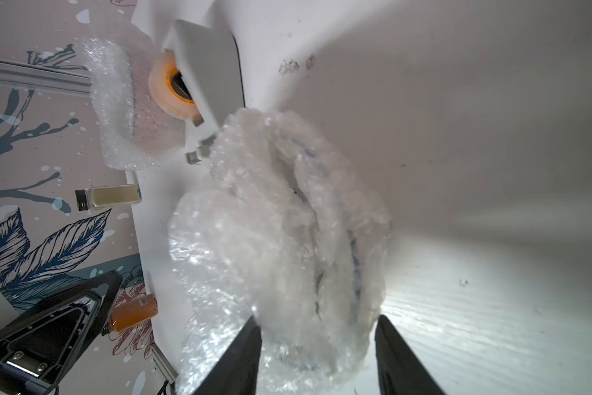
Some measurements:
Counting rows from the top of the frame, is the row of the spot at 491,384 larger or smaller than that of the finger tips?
larger
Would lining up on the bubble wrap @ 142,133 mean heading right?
nope
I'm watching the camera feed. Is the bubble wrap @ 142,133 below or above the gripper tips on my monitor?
above
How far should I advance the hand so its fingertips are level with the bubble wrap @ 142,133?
0.21 m
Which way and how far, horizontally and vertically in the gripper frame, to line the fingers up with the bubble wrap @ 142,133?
left: 0.21 m, then up: 0.03 m
